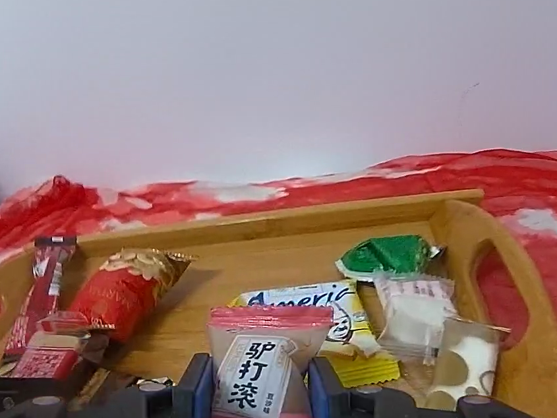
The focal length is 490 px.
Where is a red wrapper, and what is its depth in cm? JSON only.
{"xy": [122, 292], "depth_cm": 27.4}
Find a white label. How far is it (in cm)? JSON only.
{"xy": [254, 369], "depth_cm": 13.7}
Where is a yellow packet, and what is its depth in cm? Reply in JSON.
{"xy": [353, 351], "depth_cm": 21.3}
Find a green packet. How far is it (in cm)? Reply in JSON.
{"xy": [401, 253], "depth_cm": 26.7}
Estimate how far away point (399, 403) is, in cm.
9.0
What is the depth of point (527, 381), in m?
0.172
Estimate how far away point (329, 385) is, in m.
0.114
